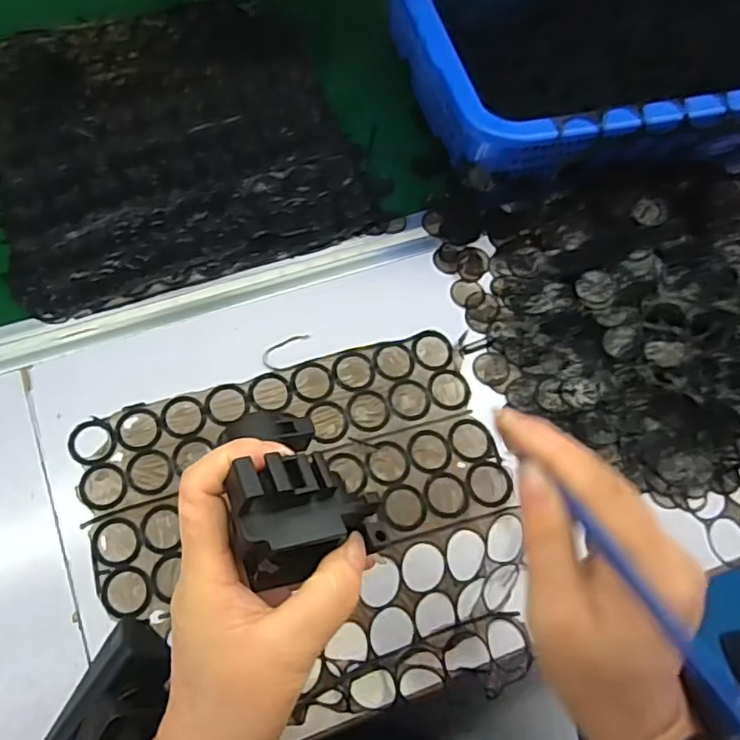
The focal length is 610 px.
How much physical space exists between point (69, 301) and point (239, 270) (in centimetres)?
13.7

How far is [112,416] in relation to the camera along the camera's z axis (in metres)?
0.415

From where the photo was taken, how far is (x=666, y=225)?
56.8 cm

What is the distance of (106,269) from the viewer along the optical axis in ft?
1.506

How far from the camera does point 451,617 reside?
41.4 centimetres

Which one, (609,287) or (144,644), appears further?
(609,287)

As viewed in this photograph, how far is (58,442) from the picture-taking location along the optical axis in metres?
0.397

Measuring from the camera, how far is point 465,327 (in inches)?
19.74

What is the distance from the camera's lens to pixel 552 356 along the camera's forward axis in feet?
1.635

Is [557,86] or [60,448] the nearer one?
[60,448]

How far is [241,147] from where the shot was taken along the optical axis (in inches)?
21.04

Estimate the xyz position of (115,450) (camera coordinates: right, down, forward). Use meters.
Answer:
(-0.182, 0.058, 0.405)

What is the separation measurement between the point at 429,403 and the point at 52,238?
0.328 meters

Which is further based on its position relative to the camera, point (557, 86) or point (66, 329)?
point (557, 86)

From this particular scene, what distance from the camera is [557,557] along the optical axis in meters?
0.258

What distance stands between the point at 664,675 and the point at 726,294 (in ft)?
1.165

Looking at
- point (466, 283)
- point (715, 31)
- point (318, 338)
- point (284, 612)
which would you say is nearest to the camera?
point (284, 612)

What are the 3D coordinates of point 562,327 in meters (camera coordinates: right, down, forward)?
(0.143, -0.032, 0.507)

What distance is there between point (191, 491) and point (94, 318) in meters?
0.262

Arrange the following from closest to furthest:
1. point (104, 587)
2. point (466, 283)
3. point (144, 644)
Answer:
point (144, 644), point (104, 587), point (466, 283)

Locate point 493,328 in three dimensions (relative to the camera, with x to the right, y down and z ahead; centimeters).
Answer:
(9.2, -3.2, 50.9)

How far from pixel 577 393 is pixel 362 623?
0.778 feet

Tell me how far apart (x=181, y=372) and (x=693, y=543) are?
0.388m
